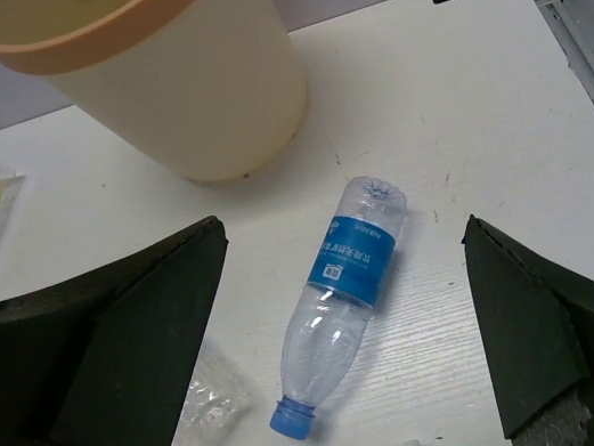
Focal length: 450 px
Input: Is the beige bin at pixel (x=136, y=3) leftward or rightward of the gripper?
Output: left
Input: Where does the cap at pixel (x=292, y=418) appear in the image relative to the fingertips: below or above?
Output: below
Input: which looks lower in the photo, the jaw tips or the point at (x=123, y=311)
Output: the point at (x=123, y=311)
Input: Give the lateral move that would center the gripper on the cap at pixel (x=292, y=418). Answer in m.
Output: left: 0.049
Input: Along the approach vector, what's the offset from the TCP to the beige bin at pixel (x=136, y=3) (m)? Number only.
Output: 0.204
